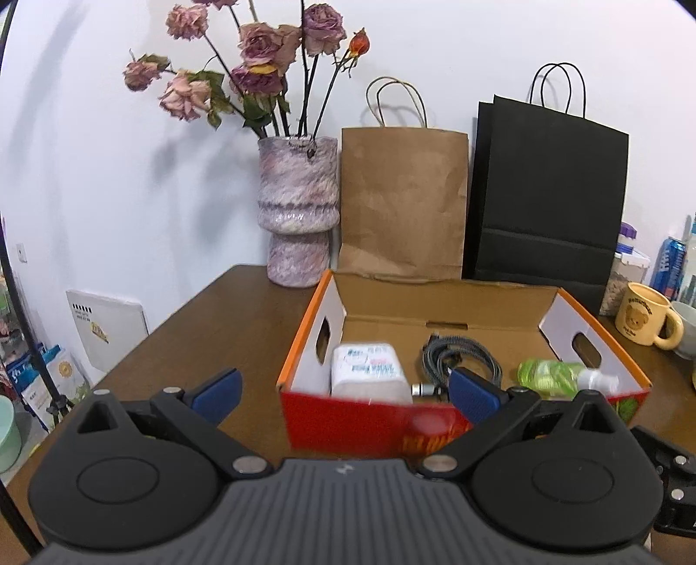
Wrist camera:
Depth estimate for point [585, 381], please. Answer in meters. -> Looking through the camera, point [585, 381] is about 0.208 meters away.
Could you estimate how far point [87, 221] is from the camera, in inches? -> Point [87, 221] appears at a camera distance of 27.0 inches.
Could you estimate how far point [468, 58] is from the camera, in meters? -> Point [468, 58] appears at a camera distance of 0.417 meters.
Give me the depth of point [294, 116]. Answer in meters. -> Looking through the camera, point [294, 116] is about 0.506 meters away.
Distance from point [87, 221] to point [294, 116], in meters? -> A string stretched from point [294, 116] to point [87, 221] would measure 0.674 meters.
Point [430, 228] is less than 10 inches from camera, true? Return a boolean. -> False
